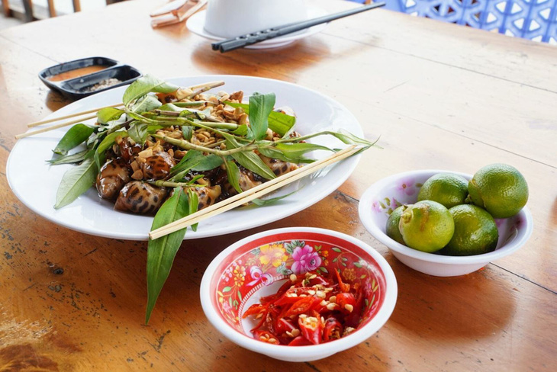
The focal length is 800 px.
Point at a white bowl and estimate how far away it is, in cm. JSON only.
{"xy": [265, 279], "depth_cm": 46.6}
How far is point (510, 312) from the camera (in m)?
0.460
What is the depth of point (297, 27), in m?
0.821
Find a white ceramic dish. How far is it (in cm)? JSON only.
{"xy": [137, 228], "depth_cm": 48.5}
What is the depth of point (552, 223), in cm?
52.8
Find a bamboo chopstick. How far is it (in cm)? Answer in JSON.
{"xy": [251, 194], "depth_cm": 50.0}
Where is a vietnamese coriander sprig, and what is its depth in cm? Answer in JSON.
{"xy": [194, 160], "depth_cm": 51.8}
